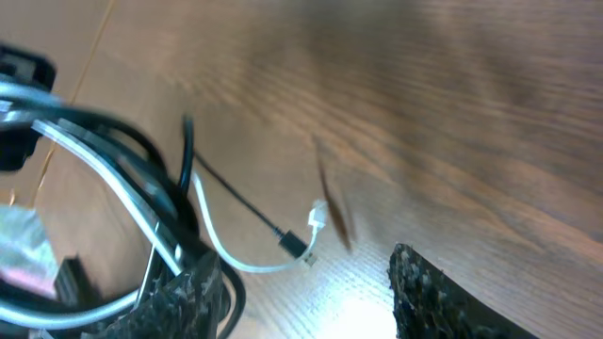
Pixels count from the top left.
What is the depth value of the spot at pixel [347, 191]? Round it. Tell me briefly.
Looks like 28 cm.

How far is the spot at pixel [347, 191] located from the spot at pixel [160, 40]? Round it. Tell me briefly.
Just about 49 cm.

I'm checking: the spot at pixel [578, 98] further than 8.6 cm from the camera?
yep

depth of the spot at pixel [262, 147]
Round it. Tell me briefly.
Roughly 36 cm.

what depth is the spot at pixel [373, 304] at
Round it. Answer in a sentence.
I'd estimate 25 cm.

I'd like to know the distance between the spot at pixel [578, 98] and the spot at pixel [262, 147]. Round it. Tell me briefly.
28 cm or so.

